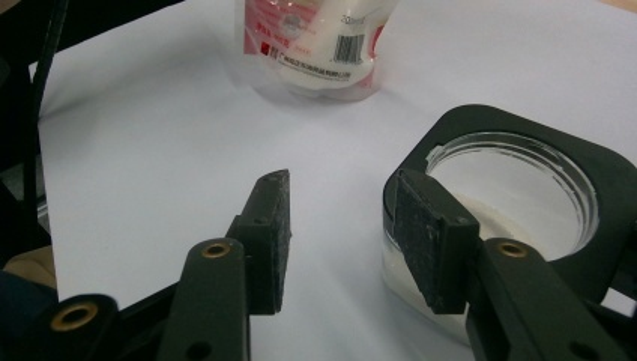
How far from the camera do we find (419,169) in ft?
0.403

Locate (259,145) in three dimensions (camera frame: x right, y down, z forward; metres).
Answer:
(-0.046, -0.029, 0.261)

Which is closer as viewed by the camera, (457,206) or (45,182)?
(457,206)

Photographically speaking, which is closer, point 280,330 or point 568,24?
point 280,330

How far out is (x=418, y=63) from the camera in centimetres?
28.9

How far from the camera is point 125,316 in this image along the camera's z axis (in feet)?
0.205

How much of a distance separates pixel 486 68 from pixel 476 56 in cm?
1.7

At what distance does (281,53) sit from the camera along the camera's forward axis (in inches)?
9.50

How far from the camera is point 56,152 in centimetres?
29.7

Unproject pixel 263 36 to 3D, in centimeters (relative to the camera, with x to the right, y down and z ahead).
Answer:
(-4.1, -11.0, 24.7)

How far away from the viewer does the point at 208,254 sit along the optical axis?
0.071m

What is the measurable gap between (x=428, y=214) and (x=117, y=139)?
303 millimetres

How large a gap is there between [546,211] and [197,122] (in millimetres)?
270

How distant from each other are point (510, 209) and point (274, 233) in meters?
0.175

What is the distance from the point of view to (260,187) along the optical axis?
9.6cm

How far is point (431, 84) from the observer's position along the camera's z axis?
0.271m

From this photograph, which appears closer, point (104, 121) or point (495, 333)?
point (495, 333)
